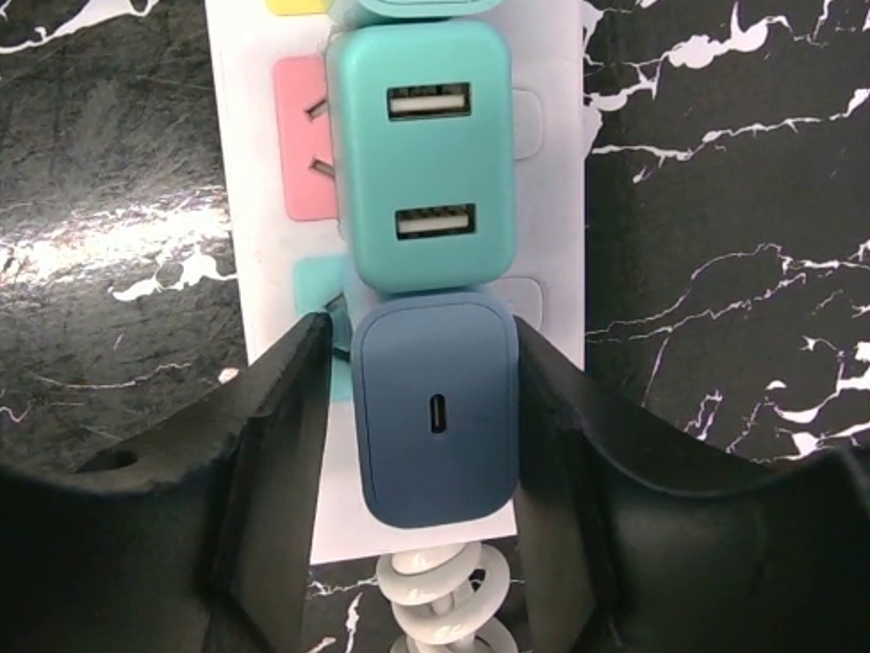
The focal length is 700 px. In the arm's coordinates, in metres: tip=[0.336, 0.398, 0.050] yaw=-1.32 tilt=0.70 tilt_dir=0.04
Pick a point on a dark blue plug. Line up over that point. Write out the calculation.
Dark blue plug: pixel (435, 411)
Where the gripper would land: (410, 330)
Offset right in the picture ≈ 0.000 m
Offset up in the picture ≈ -0.004 m
Picture right, in the arm's axes = (cos(yaw), sin(yaw)) = (cos(-1.32), sin(-1.32)) = (0.248, -0.969)
Picture up, in the arm's axes = (-sin(yaw), cos(yaw)) = (0.969, 0.248)
Move = offset right × picture right + offset up × picture up = 0.000 × (0.248, -0.969) + (-0.004) × (0.969, 0.248) = (-0.004, -0.001) m
Goal = tip + move = (0.336, 0.398) + (-0.004, -0.001) = (0.332, 0.397) m
Distance to move = √((-0.004)² + (-0.001)²) = 0.004 m
Lined up to begin with (within 0.02 m)? 0.004 < 0.02, so yes
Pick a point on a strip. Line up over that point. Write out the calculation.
Strip: pixel (555, 72)
Where the gripper would land: (410, 330)
Offset right in the picture ≈ 0.032 m
Offset up in the picture ≈ 0.054 m
Picture right, in the arm's axes = (cos(yaw), sin(yaw)) = (cos(-1.32), sin(-1.32)) = (0.248, -0.969)
Picture up, in the arm's axes = (-sin(yaw), cos(yaw)) = (0.969, 0.248)
Move = offset right × picture right + offset up × picture up = 0.032 × (0.248, -0.969) + 0.054 × (0.969, 0.248) = (0.060, -0.018) m
Goal = tip + move = (0.336, 0.398) + (0.060, -0.018) = (0.396, 0.380) m
Distance to move = √(0.060² + (-0.018)²) = 0.063 m
Lined up to begin with (within 0.02 m)? 0.063 ≥ 0.02, so no
